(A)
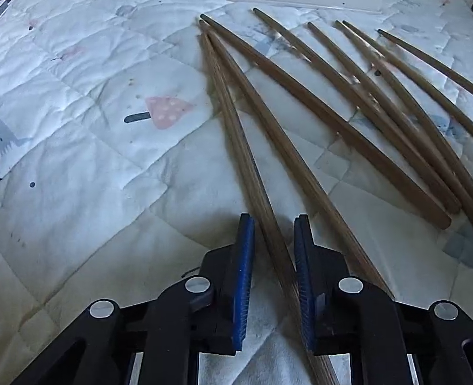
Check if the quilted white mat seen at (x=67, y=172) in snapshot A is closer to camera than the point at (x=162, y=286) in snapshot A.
No
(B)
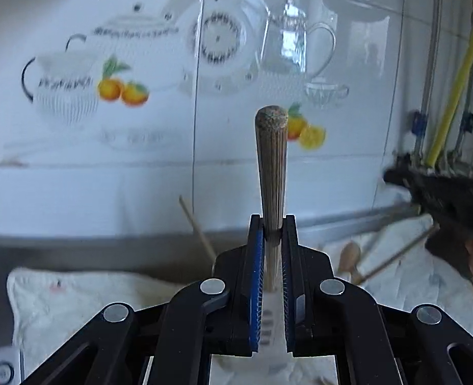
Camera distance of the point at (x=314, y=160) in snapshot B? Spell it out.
Forty-eight centimetres
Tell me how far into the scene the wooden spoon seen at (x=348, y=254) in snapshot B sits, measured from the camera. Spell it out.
Forty centimetres
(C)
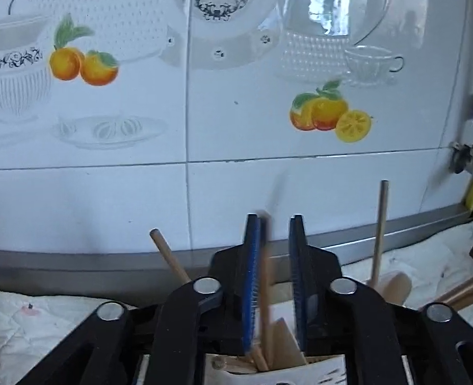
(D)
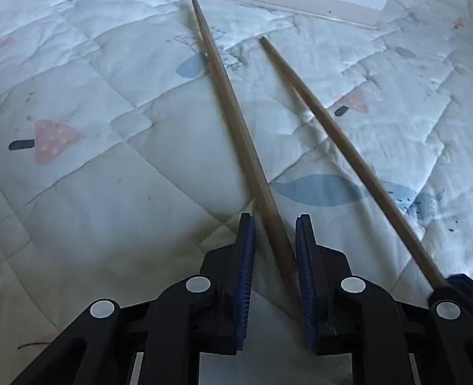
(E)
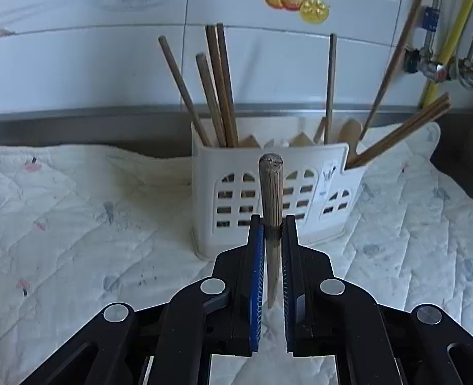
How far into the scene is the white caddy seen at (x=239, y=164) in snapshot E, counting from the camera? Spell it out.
Twenty-eight centimetres
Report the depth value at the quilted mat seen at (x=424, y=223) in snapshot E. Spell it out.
Forty-one centimetres
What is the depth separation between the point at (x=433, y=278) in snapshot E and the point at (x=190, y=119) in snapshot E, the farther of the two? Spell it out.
Eight centimetres
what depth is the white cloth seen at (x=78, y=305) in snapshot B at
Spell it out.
Forty-one centimetres
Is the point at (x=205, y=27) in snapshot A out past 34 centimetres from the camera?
No
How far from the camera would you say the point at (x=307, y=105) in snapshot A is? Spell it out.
Eighteen centimetres
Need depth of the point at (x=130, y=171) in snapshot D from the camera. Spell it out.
Thirteen centimetres
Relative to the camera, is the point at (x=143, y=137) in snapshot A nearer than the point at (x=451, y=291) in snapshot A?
No
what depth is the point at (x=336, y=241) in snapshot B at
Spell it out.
Fifty-two centimetres
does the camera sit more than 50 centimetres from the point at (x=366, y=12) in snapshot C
No
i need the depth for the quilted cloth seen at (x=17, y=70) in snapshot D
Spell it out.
Fifteen centimetres
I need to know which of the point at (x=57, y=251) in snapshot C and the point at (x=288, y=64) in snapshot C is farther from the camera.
The point at (x=57, y=251) in snapshot C
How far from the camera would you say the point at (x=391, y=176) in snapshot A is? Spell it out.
Fifteen centimetres
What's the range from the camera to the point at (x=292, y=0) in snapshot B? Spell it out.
Thirty-six centimetres
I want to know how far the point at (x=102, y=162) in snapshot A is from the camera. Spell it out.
Fourteen centimetres
